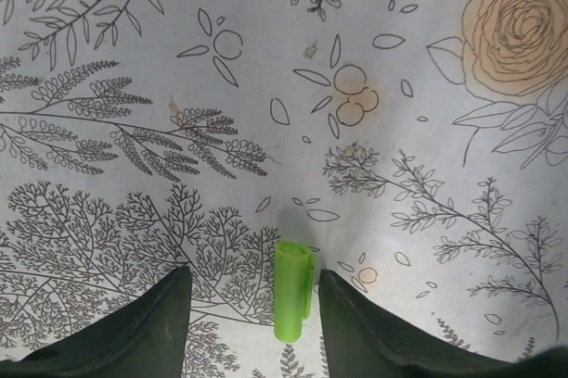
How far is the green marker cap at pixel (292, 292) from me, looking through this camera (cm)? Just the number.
14.2
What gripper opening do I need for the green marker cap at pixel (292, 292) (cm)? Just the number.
1.4
